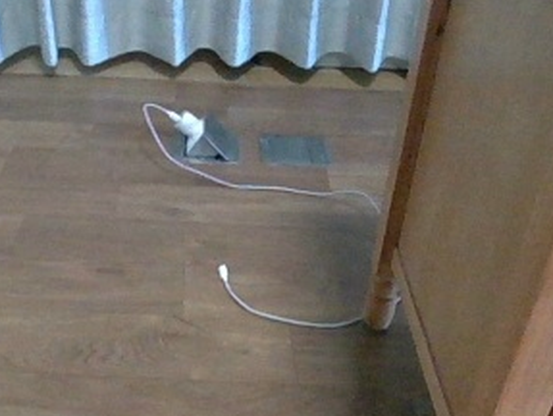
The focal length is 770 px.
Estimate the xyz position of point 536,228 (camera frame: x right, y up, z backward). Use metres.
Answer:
(0.154, -0.013, -0.478)

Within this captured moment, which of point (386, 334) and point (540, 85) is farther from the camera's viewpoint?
point (386, 334)

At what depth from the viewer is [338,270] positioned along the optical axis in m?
1.106

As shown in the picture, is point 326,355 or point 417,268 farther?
point 326,355

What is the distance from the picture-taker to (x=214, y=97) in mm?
1620

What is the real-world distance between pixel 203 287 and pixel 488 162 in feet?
1.750

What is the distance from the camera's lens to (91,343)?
0.919 meters

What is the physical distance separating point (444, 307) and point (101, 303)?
477mm

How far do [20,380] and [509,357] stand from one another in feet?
1.881

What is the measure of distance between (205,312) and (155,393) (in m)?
0.160

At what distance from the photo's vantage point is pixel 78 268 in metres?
1.048

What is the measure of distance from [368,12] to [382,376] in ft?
3.310

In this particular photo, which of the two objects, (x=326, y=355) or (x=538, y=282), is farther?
(x=326, y=355)

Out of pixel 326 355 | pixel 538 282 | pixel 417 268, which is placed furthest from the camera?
pixel 326 355

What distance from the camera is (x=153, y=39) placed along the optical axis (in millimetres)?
1695

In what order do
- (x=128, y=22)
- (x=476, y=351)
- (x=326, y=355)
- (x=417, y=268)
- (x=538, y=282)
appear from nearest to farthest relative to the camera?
(x=538, y=282) → (x=476, y=351) → (x=417, y=268) → (x=326, y=355) → (x=128, y=22)

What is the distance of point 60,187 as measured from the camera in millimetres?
1233

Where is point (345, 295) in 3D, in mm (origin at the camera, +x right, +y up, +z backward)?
(92, -120, -1057)

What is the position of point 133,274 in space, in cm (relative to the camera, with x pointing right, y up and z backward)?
(-19.8, -9.2, -104.8)

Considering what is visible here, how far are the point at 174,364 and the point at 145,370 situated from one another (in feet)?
0.118

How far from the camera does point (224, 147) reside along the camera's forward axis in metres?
1.410

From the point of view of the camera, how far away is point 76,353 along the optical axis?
90.3 cm

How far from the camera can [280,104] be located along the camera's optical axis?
1610 millimetres
